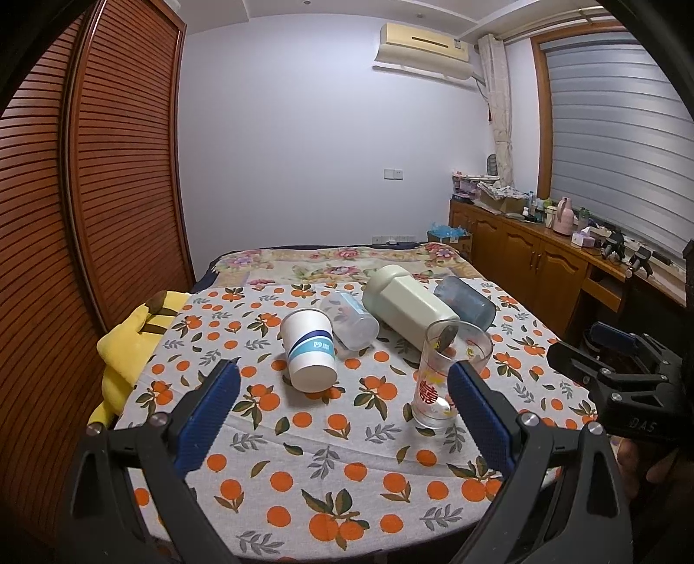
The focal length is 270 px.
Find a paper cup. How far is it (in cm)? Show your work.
Location: (307, 329)
Endpoints: (302, 308), (318, 391)
Size in pixels = sqrt((318 - 302)^2 + (391 - 308)^2) = 85 px
Real size: about 10.1 cm
Distance = focal length * real size / size in pixels = 270 * 10.1 / 85 = 32.1 cm
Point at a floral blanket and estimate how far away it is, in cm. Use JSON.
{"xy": [430, 261], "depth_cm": 141.5}
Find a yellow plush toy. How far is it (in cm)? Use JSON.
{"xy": [129, 345], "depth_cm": 41.4}
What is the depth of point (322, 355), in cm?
27.7
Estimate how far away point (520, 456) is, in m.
0.050
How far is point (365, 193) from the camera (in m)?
2.203
